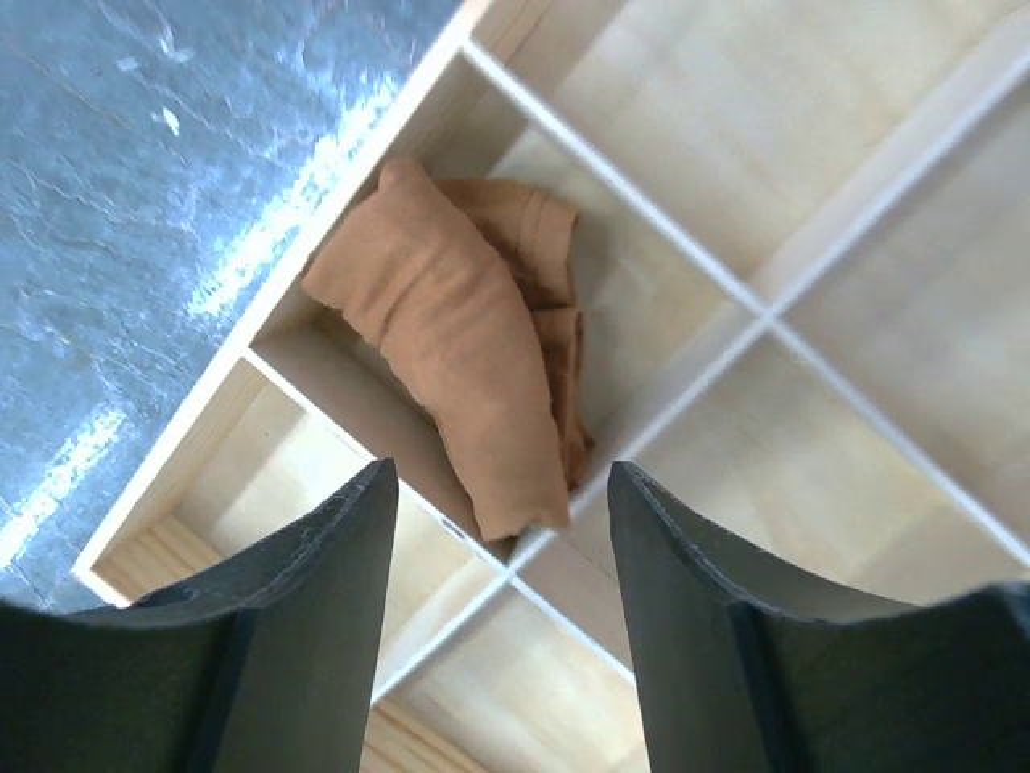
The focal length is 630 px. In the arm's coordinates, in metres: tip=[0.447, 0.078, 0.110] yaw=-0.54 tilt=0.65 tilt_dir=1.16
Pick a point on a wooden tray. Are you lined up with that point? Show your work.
Wooden tray: at (902, 387)
Spot straight below the gripper: (515, 436)
Gap right in the picture ≈ 0.128 m
Gap up in the picture ≈ 0.006 m
Picture right, in the arm's axes = (cos(yaw), sin(yaw)) = (cos(-0.54), sin(-0.54)) = (0.858, -0.514)
Picture up, in the arm's axes = (-sin(yaw), cos(yaw)) = (0.514, 0.858)
Move = gap right × picture right + gap up × picture up = 0.128 × (0.858, -0.514) + 0.006 × (0.514, 0.858) = (0.113, -0.061) m
Target = tip + move = (0.447, 0.078) + (0.113, -0.061) = (0.560, 0.017) m
Distance to move = √(0.113² + (-0.061)²) = 0.128 m
Lined up (within 0.02 m)? 0.128 ≥ 0.02, so no
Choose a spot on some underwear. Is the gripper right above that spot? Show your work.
Underwear: at (453, 322)
Spot straight below the gripper: (515, 436)
Gap right in the picture ≈ -0.018 m
Gap up in the picture ≈ 0.031 m
Picture right, in the arm's axes = (cos(yaw), sin(yaw)) = (cos(-0.54), sin(-0.54)) = (0.858, -0.514)
Picture up, in the arm's axes = (-sin(yaw), cos(yaw)) = (0.514, 0.858)
Move = gap right × picture right + gap up × picture up = -0.018 × (0.858, -0.514) + 0.031 × (0.514, 0.858) = (0.000, 0.036) m
Target = tip + move = (0.447, 0.078) + (0.000, 0.036) = (0.447, 0.114) m
Distance to move = √(0.000² + 0.036²) = 0.036 m
Lined up (within 0.02 m)? 0.036 ≥ 0.02, so no
